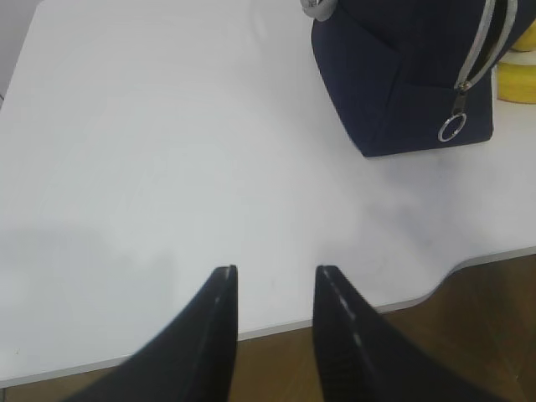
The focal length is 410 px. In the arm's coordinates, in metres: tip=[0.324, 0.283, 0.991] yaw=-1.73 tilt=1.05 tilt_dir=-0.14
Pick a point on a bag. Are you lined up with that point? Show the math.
Bag: at (406, 64)
Spot straight below the gripper: below the image
Error right in the image ≈ 0.102 m
Error up in the image ≈ 0.236 m
Image right, in the arm's axes = (cos(yaw), sin(yaw)) = (cos(-1.73), sin(-1.73)) = (-0.159, -0.987)
Image up, in the arm's axes = (-sin(yaw), cos(yaw)) = (0.987, -0.159)
Move = error right × image right + error up × image up = 0.102 × (-0.159, -0.987) + 0.236 × (0.987, -0.159) = (0.217, -0.138) m
Goal = tip + move = (0.324, 0.283) + (0.217, -0.138) = (0.541, 0.145) m
Distance to move = √(0.217² + (-0.138)²) = 0.257 m
Lined up (within 0.02 m)? 0.257 ≥ 0.02, so no
